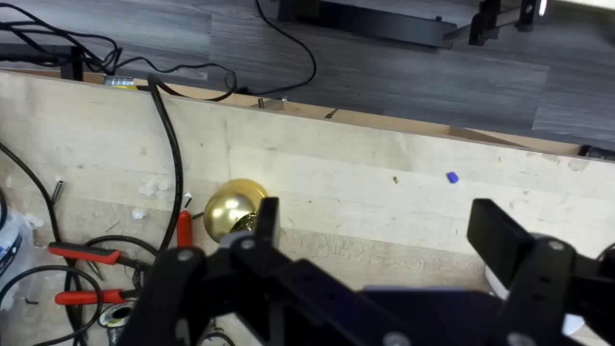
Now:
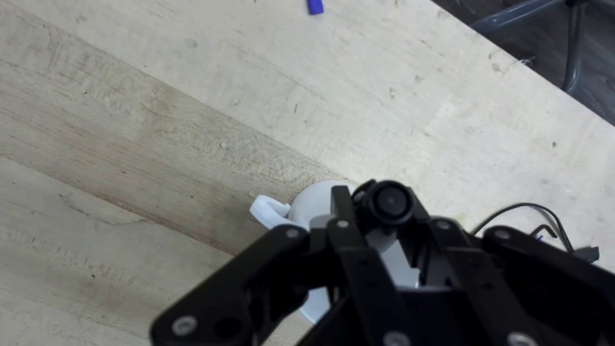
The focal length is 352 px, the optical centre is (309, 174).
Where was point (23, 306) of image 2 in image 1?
out of view
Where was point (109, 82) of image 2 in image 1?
[357, 250]
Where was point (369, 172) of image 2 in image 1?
hidden
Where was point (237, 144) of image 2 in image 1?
[429, 259]
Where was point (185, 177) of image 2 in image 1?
[406, 283]
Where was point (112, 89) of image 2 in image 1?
[359, 253]
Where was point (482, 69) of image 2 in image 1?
[566, 173]
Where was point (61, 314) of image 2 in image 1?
out of view
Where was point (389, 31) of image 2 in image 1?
[499, 174]
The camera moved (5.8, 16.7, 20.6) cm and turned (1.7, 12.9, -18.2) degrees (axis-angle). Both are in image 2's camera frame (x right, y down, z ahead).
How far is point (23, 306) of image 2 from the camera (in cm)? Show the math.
Same point in image 1: out of view, so can't triangulate
Estimated depth ≈ 25.6 cm
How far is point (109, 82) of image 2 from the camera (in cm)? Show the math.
Same point in image 1: (357, 250)
Lens distortion: small
Without the rotation = (357, 250) rotated by (-1.7, -12.9, 18.2) degrees = (251, 260)
Disparity in y = 260 − 82 = 178 px
Pixels from centre = 260 − 174 = 86 px
Depth = (focal length × move down − pixels from centre × move ahead) / disparity = (352 × 16.7 − 86 × 20.6) / 178 = (5878.4 − 1771.6) / 178 = 4106.8 / 178 = 23.1 cm
